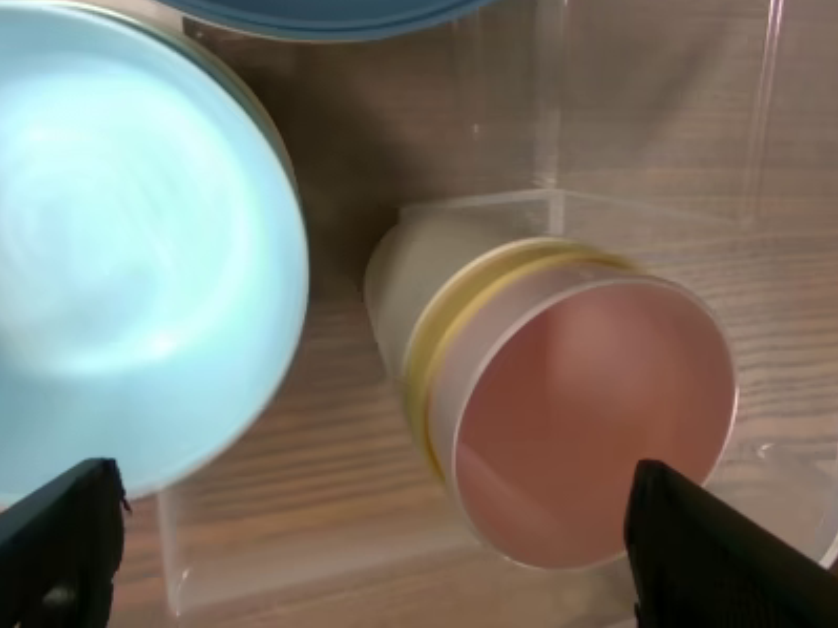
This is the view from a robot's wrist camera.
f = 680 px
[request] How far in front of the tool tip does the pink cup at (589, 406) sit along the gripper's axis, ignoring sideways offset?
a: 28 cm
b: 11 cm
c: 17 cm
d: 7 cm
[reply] d
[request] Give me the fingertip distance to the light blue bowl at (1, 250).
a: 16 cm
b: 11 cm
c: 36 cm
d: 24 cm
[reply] a
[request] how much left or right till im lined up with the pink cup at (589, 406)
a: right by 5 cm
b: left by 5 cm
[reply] a
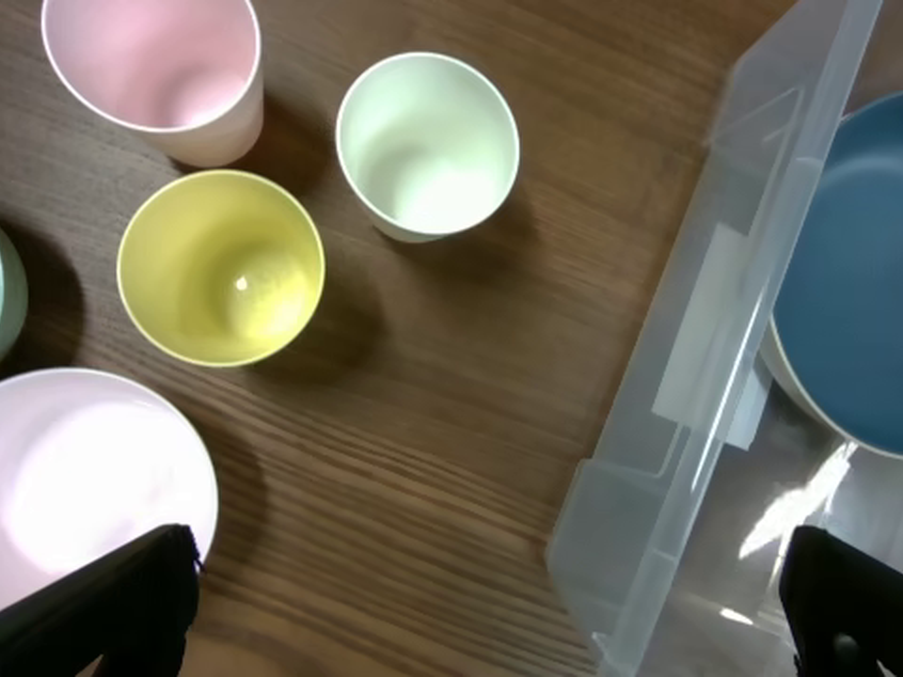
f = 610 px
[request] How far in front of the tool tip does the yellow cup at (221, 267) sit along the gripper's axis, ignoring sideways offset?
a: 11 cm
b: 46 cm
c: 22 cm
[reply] c
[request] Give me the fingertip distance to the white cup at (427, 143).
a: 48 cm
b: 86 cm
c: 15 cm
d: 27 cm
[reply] d
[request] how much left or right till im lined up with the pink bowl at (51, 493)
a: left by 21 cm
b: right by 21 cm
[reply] a
